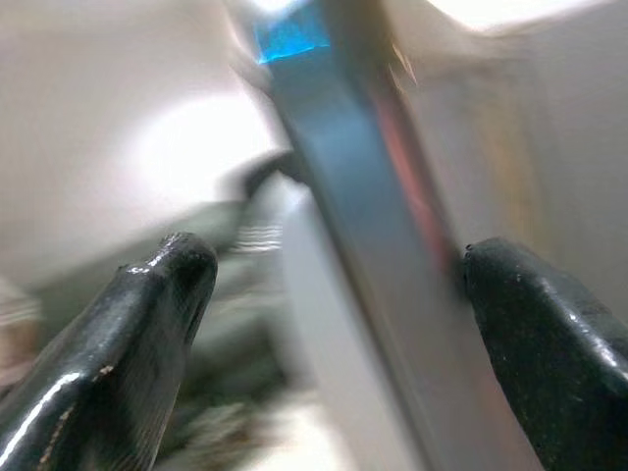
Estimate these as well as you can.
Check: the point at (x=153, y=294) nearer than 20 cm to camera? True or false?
True
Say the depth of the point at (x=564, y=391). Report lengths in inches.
The camera is 2.5 in from the point at (x=564, y=391).
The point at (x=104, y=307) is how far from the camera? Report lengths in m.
Roughly 0.064 m.
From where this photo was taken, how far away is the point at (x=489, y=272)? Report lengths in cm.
It's roughly 8.6 cm from the lens.
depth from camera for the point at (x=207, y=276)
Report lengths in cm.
9.6 cm or so.
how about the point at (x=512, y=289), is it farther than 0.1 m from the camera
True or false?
False
